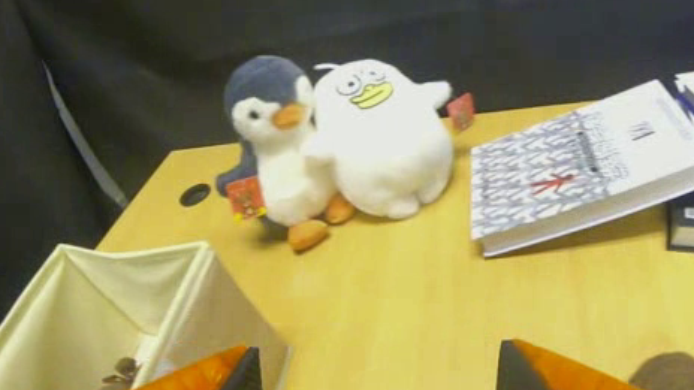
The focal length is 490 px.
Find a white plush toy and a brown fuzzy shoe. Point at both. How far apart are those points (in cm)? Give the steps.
White plush toy: at (382, 138), depth ≈ 52.5 cm
Brown fuzzy shoe: at (667, 377), depth ≈ 26.0 cm
Offset in the image plane ≈ 27.5 cm
Depth offset = 52.5 − 26.0 = 26.5 cm
Total distance = √(offset in the image plane² + depth offset²) = √(27.5² + 26.5²) = 38.2 cm
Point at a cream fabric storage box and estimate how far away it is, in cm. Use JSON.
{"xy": [148, 305], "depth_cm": 40.7}
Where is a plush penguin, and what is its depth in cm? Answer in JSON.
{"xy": [268, 88], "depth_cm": 50.5}
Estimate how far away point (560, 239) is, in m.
0.465
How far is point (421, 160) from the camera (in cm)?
53.9
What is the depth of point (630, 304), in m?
0.378
